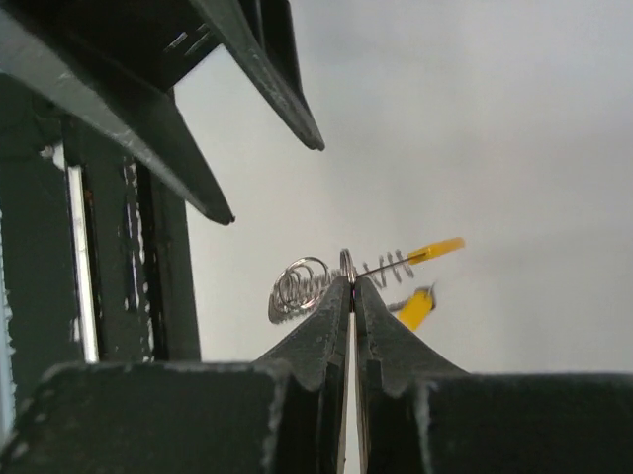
Q1. Distance of the point at (167, 323) from the lens? Measure in centimeters.
A1. It's about 40.8cm away.

Q2. camera to the point at (189, 265) distance pls
Measure in centimeters.
A2. 41.3cm, roughly.

Q3. Given 5.3cm, is the point at (278, 355) nearer the camera than that? Yes or no?
A3. No.

